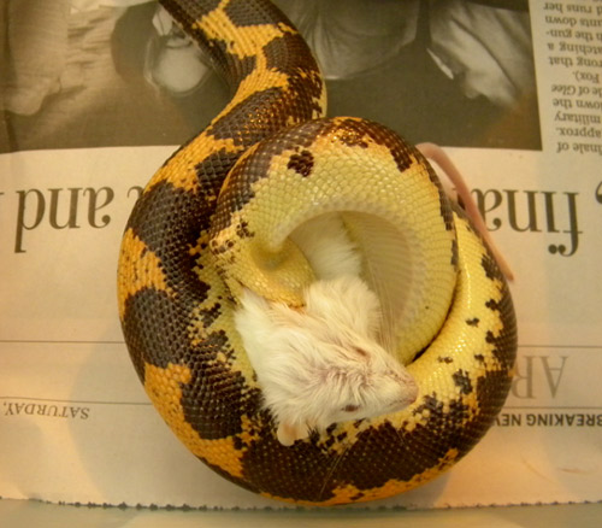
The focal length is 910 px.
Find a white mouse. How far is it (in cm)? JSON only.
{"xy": [322, 356], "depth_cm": 21.1}
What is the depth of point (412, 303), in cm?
24.1
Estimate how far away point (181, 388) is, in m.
0.23
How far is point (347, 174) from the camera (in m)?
0.22
